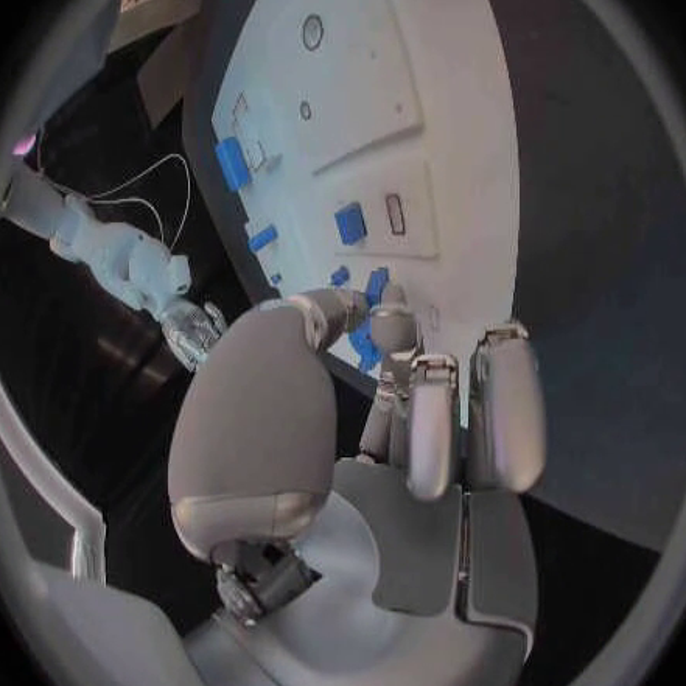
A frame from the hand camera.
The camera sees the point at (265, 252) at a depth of 33.3 cm.
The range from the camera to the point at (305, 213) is 20.8 cm.
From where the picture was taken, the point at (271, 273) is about 35.6 cm away.
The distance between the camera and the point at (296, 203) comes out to 21.0 cm.
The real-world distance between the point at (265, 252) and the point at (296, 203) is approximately 14.7 cm.
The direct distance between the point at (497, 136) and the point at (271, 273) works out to 35.3 cm.
